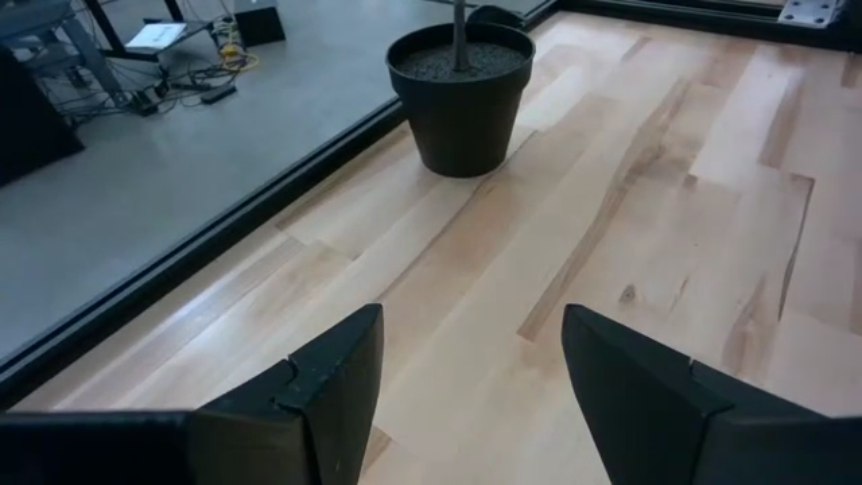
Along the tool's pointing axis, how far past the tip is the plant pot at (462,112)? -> 250 millimeters
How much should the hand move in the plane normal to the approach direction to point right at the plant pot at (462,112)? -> 10 millimeters right, then 38 millimeters up
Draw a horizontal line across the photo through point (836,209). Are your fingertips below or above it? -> below
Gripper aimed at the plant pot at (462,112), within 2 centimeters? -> no
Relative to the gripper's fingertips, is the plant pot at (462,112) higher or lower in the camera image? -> higher
